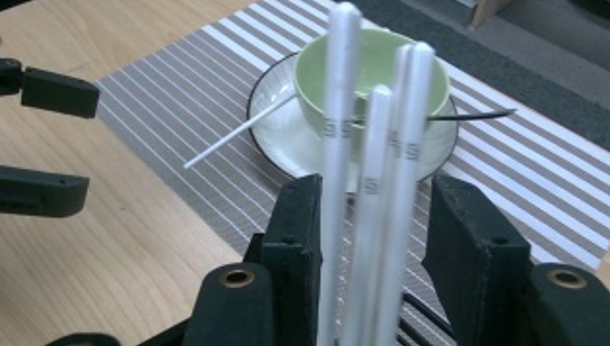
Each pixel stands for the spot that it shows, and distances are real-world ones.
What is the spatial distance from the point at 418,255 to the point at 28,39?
46.3 centimetres

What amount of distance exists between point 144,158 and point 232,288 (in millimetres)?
333

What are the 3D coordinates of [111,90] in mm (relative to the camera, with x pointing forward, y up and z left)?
(426, 80, 187)

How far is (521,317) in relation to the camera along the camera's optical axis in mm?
70

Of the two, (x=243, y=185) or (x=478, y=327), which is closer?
(x=478, y=327)

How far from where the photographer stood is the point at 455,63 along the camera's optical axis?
4.543ft

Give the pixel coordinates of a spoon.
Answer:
(480, 115)

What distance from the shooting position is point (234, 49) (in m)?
0.47

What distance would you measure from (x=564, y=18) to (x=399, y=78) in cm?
179.8

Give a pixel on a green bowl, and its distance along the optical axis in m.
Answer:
(375,59), 0.375 m

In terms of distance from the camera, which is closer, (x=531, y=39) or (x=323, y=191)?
(x=323, y=191)

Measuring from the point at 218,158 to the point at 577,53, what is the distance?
1523mm

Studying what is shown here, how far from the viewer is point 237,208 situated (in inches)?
13.32

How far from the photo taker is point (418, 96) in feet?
0.43

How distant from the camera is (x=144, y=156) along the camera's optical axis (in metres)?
0.37

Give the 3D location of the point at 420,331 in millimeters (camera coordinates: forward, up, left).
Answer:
(277, -107, -78)

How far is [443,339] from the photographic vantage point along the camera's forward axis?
0.27 m

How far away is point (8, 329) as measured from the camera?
0.932ft

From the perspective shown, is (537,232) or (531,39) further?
(531,39)
